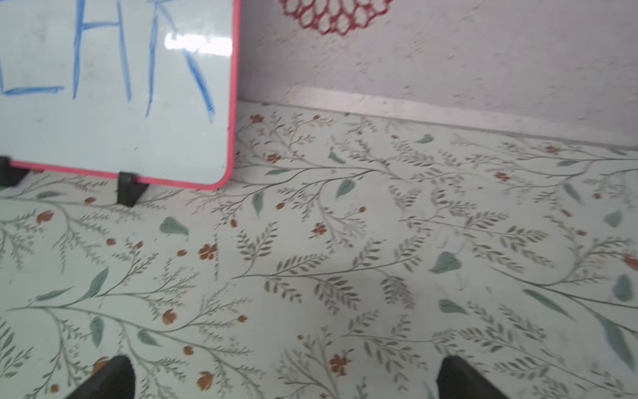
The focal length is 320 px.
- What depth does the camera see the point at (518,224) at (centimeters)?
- 33.7 cm
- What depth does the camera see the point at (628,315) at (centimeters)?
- 28.7 cm
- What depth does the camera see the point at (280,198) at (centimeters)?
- 33.1 cm
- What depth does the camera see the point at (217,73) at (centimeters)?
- 27.6 cm
